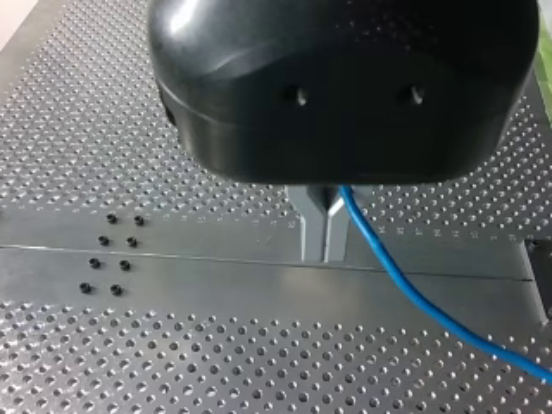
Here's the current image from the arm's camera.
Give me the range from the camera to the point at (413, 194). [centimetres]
~60.9 cm
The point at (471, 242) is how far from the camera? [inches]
~22.1 in
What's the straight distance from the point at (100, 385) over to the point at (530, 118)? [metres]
~0.617 m
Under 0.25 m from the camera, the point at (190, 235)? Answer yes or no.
No
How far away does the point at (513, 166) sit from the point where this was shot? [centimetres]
~64.0 cm
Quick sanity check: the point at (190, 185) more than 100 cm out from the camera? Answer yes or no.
No
